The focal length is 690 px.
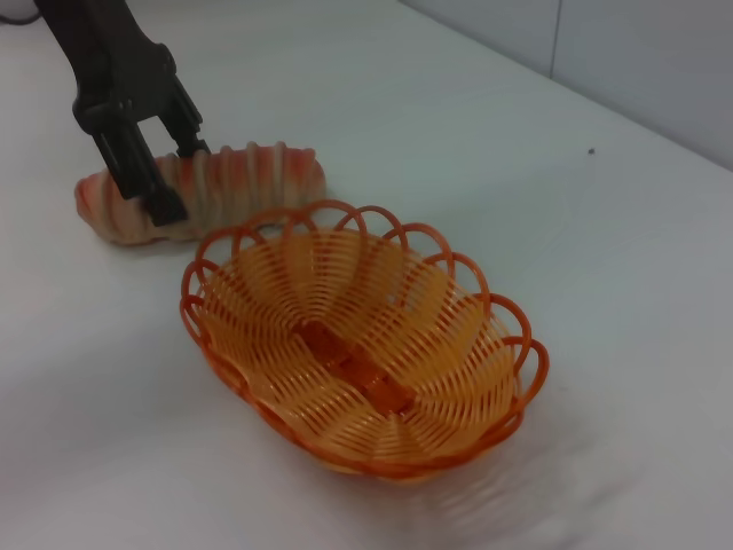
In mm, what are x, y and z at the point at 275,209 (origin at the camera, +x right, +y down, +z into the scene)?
(-59, -40, 415)

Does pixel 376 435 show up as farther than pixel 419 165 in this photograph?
No

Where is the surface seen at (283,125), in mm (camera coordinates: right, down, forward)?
(-71, -118, 544)

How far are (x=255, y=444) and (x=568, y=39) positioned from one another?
43.1cm

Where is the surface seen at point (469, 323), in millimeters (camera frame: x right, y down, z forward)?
(43, 21, 315)

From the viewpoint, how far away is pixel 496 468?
288 millimetres

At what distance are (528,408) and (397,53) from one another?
1.437ft

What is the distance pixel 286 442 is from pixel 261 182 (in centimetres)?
17.1

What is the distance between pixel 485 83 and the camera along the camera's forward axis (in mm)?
593

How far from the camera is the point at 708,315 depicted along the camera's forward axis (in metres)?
0.356

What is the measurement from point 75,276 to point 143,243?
0.044 m

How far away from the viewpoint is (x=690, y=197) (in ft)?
1.454

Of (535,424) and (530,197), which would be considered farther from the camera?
(530,197)

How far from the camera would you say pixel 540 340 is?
1.134 ft

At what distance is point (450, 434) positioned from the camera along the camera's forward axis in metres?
0.282

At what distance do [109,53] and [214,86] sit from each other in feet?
0.968

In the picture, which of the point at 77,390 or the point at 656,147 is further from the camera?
the point at 656,147

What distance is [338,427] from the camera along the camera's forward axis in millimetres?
291

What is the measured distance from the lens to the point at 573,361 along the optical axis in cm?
33.3

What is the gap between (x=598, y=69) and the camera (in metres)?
0.550

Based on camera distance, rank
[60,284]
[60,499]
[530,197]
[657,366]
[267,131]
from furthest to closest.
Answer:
[267,131] → [530,197] → [60,284] → [657,366] → [60,499]

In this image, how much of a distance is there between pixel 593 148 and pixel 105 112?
0.330m

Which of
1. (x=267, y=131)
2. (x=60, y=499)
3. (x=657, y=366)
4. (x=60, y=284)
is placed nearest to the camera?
(x=60, y=499)
